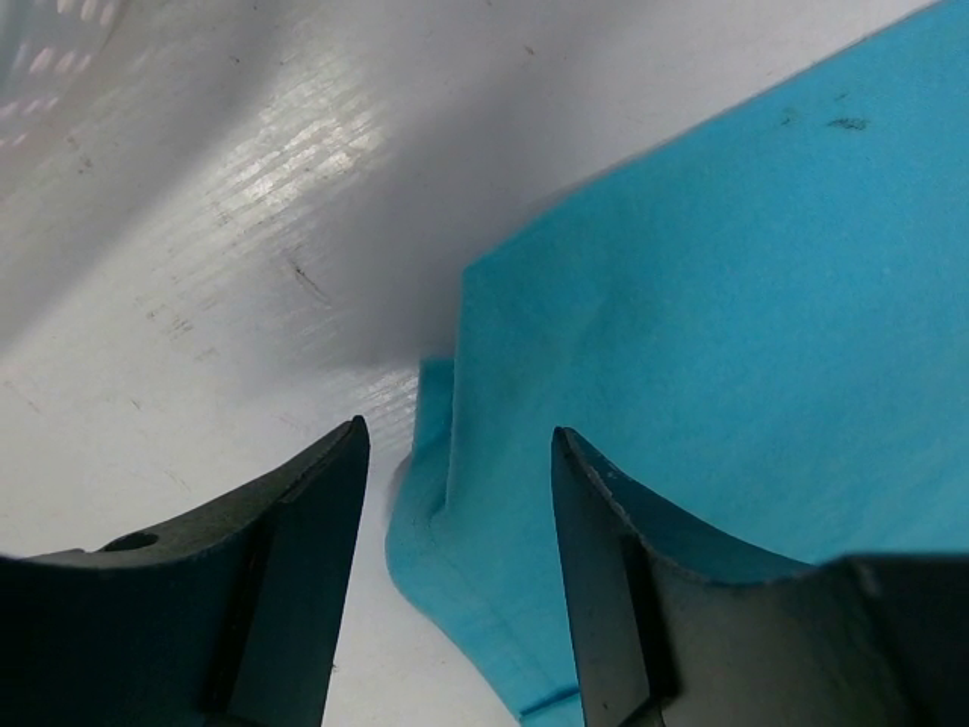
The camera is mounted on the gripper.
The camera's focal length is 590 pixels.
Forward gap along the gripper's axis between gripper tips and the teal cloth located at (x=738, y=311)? Around 4.4 centimeters
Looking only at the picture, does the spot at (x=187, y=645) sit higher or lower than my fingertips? Lower
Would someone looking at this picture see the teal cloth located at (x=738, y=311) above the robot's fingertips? Yes
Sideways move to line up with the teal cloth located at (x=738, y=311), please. Right: 8.1 centimeters
